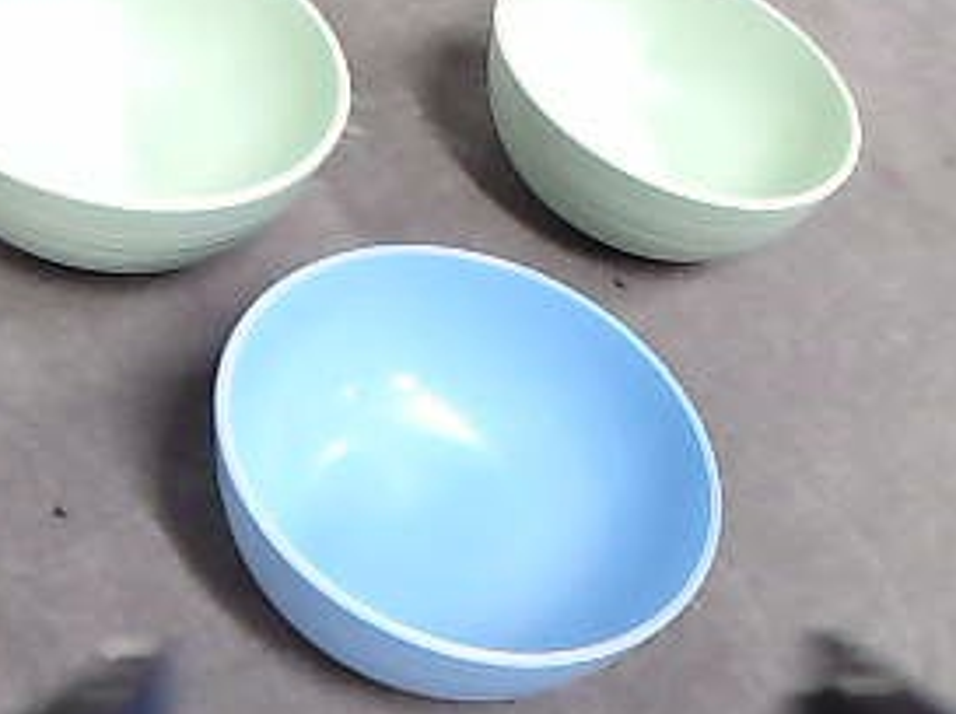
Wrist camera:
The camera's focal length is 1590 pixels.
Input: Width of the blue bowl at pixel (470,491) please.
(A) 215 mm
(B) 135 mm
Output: (B)
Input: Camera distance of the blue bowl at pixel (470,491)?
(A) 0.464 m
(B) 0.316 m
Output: (A)
